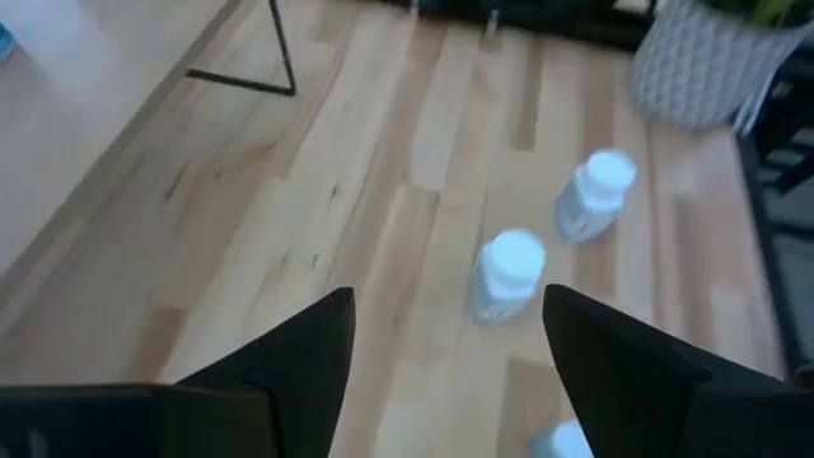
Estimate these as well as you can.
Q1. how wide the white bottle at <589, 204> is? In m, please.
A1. around 0.048 m

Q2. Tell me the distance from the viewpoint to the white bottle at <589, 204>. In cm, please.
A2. around 35.1 cm

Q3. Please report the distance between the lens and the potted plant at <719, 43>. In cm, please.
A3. around 40.0 cm

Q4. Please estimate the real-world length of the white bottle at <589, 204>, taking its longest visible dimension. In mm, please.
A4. around 94 mm

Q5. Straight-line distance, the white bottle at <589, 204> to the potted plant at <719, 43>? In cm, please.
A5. around 22.6 cm

